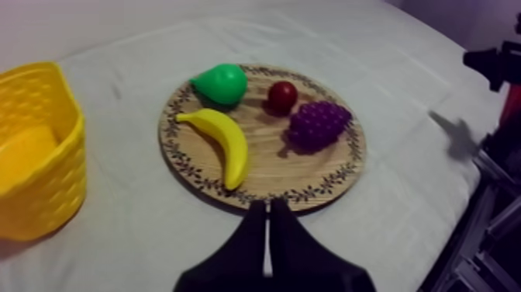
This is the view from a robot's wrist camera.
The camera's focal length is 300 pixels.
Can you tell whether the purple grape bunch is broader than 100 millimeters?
no
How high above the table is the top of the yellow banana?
40 millimeters
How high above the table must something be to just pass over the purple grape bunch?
53 millimeters
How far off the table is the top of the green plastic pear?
62 millimeters
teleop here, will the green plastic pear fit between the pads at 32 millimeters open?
no
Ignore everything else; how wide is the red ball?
47 millimeters
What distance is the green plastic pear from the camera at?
452 millimeters
